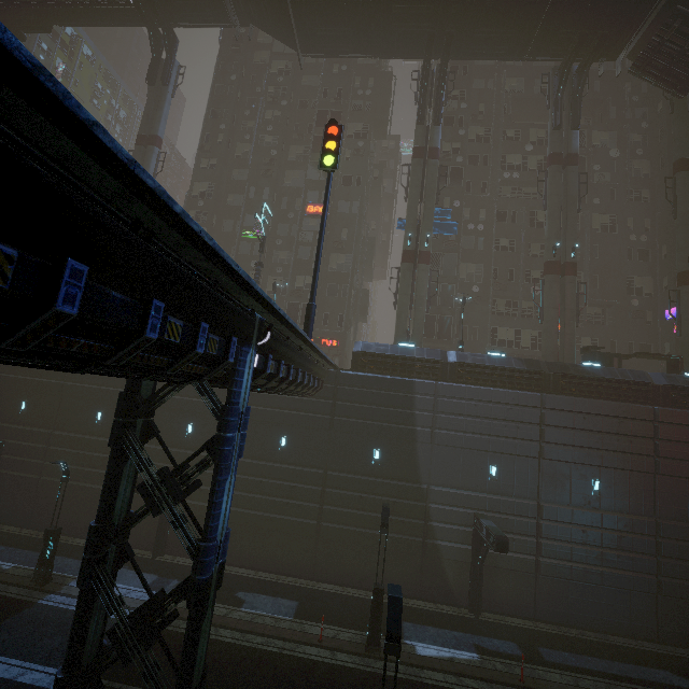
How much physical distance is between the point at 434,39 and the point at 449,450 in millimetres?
29596

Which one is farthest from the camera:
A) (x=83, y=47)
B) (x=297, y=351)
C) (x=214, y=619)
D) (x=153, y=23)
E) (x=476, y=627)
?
(x=83, y=47)

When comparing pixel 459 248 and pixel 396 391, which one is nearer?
pixel 396 391

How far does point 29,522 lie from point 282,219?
102 ft

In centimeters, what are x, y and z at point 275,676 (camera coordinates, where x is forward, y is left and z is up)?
(1255, 253, -1210)

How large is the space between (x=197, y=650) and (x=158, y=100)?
39.8 m

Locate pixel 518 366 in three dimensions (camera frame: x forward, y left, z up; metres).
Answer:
(20.98, -10.59, -1.34)

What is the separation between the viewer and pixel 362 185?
35.8 metres

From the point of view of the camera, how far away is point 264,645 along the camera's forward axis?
14.0 meters

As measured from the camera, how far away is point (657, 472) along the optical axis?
18797mm

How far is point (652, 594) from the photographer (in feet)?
59.0

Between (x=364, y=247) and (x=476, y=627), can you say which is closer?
(x=476, y=627)

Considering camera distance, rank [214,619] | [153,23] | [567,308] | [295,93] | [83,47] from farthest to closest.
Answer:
1. [83,47]
2. [295,93]
3. [153,23]
4. [567,308]
5. [214,619]

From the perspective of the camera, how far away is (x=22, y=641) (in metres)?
12.7

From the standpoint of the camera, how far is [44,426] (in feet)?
73.7

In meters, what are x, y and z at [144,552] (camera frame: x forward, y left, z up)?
(20.19, 11.70, -12.21)

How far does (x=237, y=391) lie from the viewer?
26.8ft

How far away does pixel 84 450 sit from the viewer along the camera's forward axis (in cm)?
2197

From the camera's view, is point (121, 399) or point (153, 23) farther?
point (153, 23)

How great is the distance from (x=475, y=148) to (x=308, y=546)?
3845 cm

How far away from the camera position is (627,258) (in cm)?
3195

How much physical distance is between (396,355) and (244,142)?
31513 millimetres

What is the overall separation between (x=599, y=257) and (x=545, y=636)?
30581 mm
